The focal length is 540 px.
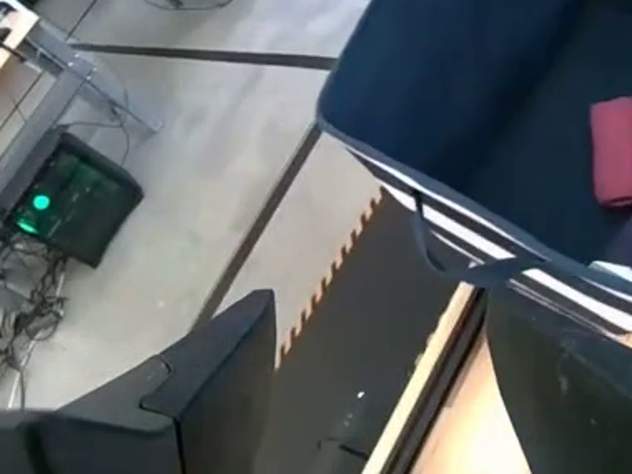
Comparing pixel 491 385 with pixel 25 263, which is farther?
pixel 25 263

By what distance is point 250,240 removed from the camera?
2306 mm

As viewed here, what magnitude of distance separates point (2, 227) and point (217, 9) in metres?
1.945

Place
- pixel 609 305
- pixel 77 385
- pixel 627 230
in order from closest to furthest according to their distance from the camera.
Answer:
1. pixel 609 305
2. pixel 627 230
3. pixel 77 385

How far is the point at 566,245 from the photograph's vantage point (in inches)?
20.19

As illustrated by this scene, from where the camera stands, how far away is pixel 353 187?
6.916ft

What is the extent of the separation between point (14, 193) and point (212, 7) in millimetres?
1874

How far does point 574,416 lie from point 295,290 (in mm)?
1974

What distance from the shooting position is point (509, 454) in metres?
0.485

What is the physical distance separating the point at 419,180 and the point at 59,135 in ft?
8.596

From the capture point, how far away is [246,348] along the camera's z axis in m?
0.083

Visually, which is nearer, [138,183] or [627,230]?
[627,230]

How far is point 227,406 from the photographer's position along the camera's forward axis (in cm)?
7.3

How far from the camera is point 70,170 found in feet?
8.671

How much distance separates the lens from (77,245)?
2.746 meters

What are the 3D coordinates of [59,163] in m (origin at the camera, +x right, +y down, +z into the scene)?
(-1.228, -0.352, 2.605)

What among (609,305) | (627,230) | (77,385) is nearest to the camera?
(609,305)

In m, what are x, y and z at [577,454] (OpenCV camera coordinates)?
(0.036, 0.030, 0.073)

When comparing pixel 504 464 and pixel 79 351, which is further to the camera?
pixel 79 351

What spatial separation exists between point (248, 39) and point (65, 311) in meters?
1.799

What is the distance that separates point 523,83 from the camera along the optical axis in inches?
21.85

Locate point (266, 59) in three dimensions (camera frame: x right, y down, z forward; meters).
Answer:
(-0.265, -0.970, 2.909)

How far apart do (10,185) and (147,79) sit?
1.390m
